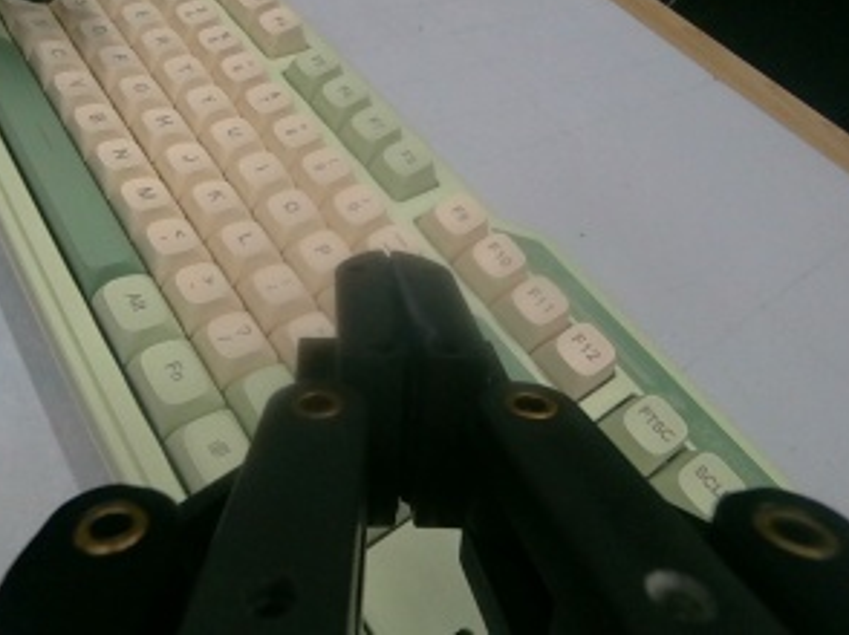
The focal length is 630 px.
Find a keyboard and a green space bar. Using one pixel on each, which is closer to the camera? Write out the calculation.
Keyboard: pixel (194, 157), depth ~ 20.3 cm
Green space bar: pixel (88, 235), depth ~ 17.8 cm
Comparison: 17.8 < 20.3
Closer: green space bar
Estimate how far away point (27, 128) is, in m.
0.20
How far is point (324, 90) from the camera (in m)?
0.23
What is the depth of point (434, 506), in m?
0.08
